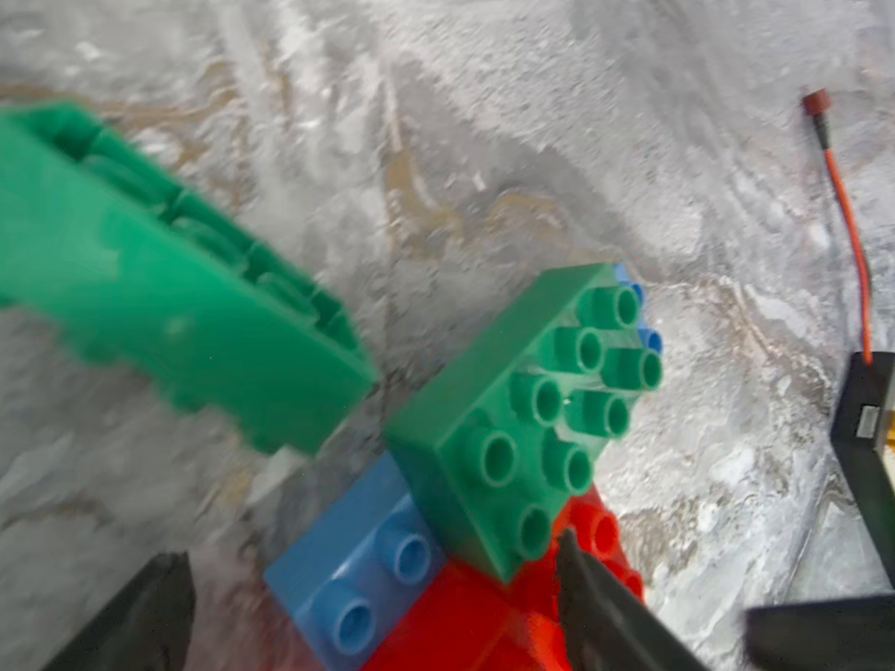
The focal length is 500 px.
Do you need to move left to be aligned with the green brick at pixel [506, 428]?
no
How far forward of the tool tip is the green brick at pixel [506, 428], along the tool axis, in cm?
~2.1 cm
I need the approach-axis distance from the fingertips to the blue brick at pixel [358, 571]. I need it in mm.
~5 mm
